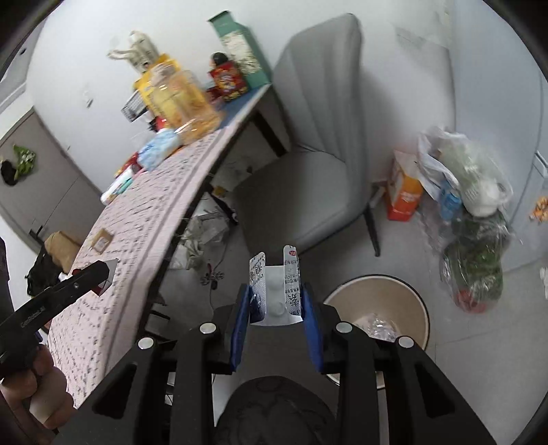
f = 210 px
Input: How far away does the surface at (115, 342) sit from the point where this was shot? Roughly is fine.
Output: 16cm
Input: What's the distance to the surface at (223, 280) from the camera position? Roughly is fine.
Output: 116cm
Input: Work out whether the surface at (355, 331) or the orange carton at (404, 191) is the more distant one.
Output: the orange carton at (404, 191)
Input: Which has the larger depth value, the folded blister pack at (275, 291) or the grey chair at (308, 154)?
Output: the grey chair
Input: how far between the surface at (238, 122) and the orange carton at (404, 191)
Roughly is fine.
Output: 70cm
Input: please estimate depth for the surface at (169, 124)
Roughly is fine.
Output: 42cm
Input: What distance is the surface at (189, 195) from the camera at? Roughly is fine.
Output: 26cm
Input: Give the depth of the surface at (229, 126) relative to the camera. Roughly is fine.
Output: 39cm
